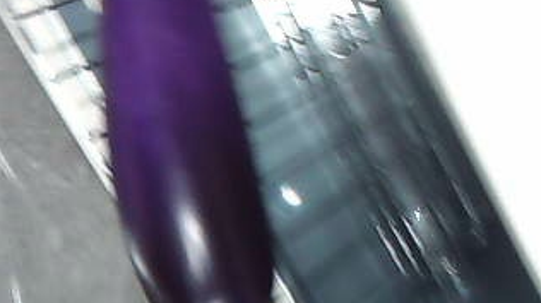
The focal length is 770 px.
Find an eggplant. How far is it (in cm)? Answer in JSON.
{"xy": [178, 127], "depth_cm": 24.3}
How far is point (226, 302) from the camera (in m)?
0.252
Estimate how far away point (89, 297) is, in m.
0.343
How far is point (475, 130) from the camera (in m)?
0.207
